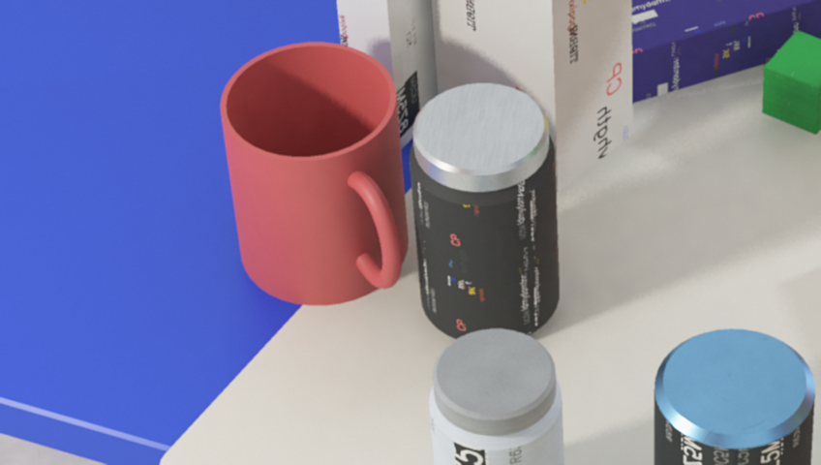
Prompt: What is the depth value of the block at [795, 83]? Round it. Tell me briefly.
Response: 1.6 m or so.

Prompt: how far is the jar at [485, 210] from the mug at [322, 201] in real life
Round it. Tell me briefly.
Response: Best guess: 0.1 m.

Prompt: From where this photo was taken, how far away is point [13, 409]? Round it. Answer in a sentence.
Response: Point [13, 409] sits about 1.5 m away.

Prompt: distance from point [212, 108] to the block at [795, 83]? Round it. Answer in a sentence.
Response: They're about 0.3 m apart.

